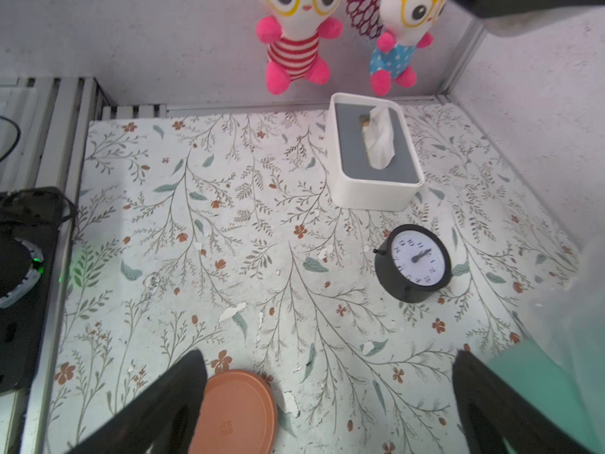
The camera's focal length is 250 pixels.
If the gripper was sweeping leftward in the camera view to line up with the brown-orange lid seen at x=238, y=413 and stopped now, which describes its error, stopped short or overshot?
A) overshot B) stopped short
B) stopped short
Tracing a straight line with your finger from the clock seen at x=412, y=256 toward the brown-orange lid seen at x=238, y=413, do you move right or left?
A) right B) left
B) left
Suppose a sound pulse were emitted from the camera. Which would it hit later, the clock seen at x=412, y=256 or the brown-orange lid seen at x=238, y=413?
A) the clock B) the brown-orange lid
A) the clock
If the camera were focused on the brown-orange lid seen at x=238, y=413, would switching to the clock seen at x=412, y=256 mean focusing farther away?
A) no B) yes
B) yes
Suppose the picture is drawn on a screen starting at its top row. Which shows up first, the clock seen at x=412, y=256 or the brown-orange lid seen at x=238, y=413?
A) the brown-orange lid B) the clock
B) the clock
